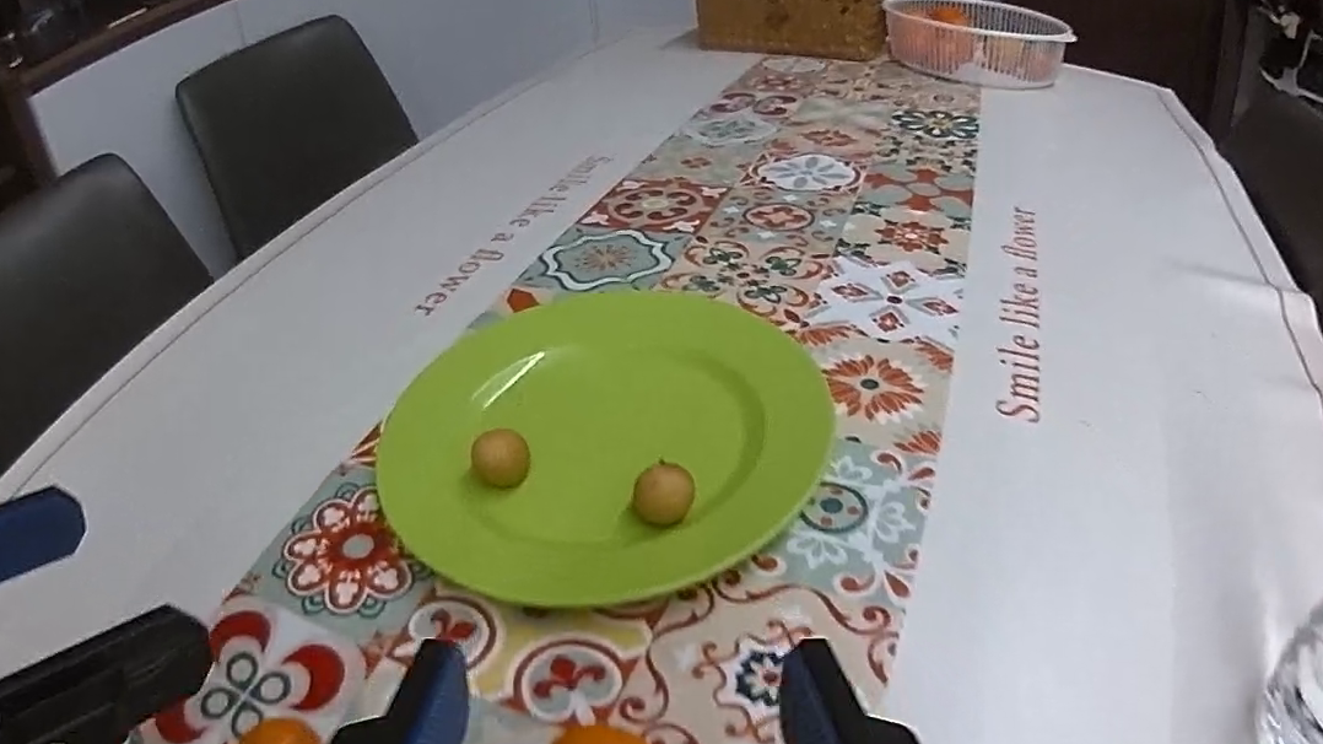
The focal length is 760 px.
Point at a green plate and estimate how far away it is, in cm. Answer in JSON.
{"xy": [712, 368], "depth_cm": 39.2}
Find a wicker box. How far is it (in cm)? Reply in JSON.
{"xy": [784, 12], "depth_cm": 86.9}
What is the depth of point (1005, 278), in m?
0.449
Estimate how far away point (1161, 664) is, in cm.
23.9
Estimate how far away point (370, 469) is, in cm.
38.2
